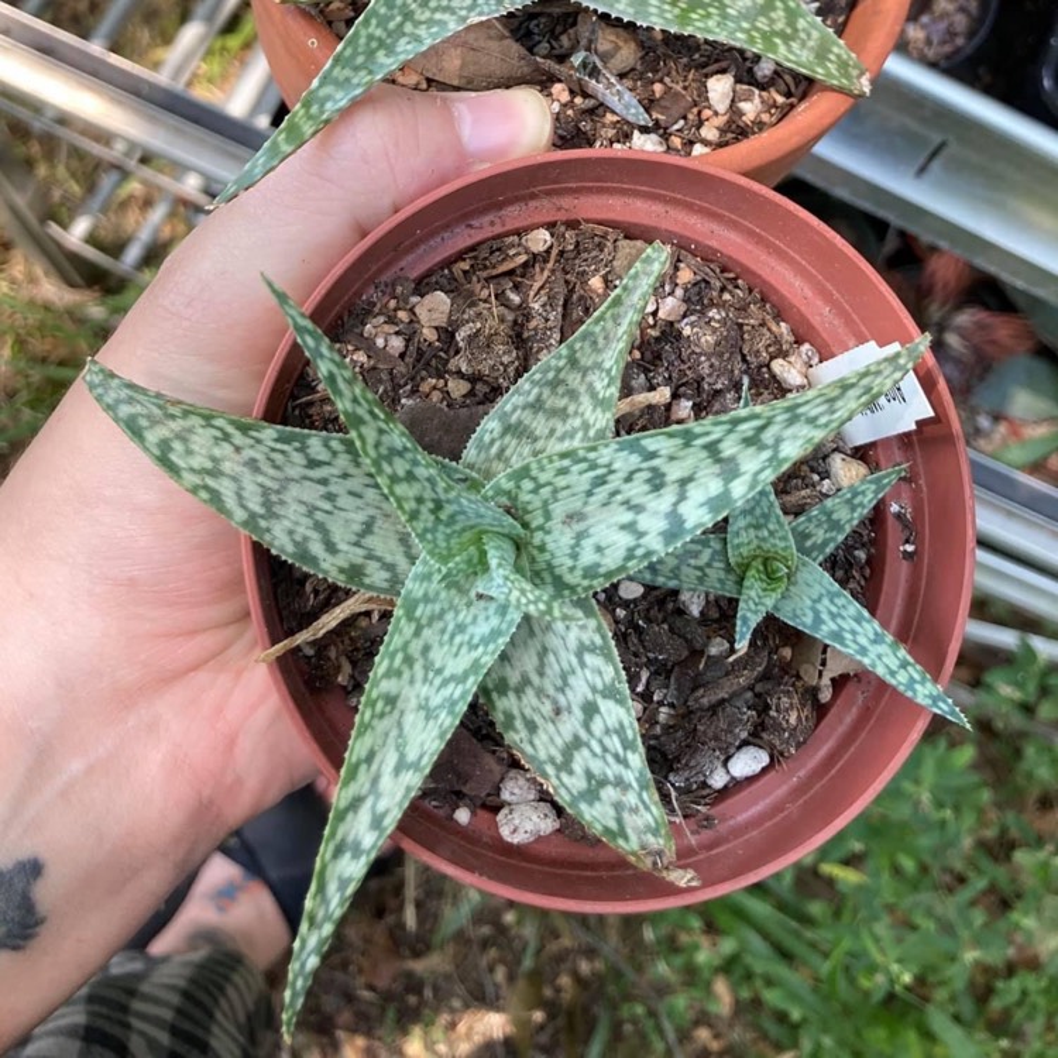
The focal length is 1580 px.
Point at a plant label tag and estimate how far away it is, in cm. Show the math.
Position in the image: (886, 405)
Edges: (831, 359), (913, 428)
Apparent size = √((913 - 831)² + (428 - 359)²) = 107 px
Actual size ≈ 2.1 cm
Depth = focal length · actual size / apparent size = 1580 · 2.1 / 107 = 31.0 cm
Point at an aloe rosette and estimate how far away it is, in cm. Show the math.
Position in the image: (487, 560)
Edges: (363, 696), (921, 351)
Apparent size = √((921 - 363)² + (696 - 351)²) = 656 px
Actual size ≈ 11.1 cm
Depth = focal length · actual size / apparent size = 1580 · 11.1 / 656 = 26.7 cm
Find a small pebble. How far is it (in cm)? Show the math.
Position in the image: (526, 823)
Edges: (497, 825), (557, 817)
Apparent size = √((557 - 497)² + (825 - 817)²) = 61 px
Actual size ≈ 1.2 cm
Depth = focal length · actual size / apparent size = 1580 · 1.2 / 61 = 31.1 cm
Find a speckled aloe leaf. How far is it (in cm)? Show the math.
Position in the image: (394, 744)
Edges: (284, 1031), (466, 583)
Apparent size = √((466 - 284)² + (1031 - 583)²) = 484 px
Actual size ≈ 8.0 cm
Depth = focal length · actual size / apparent size = 1580 · 8.0 / 484 = 26.1 cm
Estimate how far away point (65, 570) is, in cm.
36.0
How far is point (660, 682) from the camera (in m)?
0.316
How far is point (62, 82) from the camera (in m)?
0.374
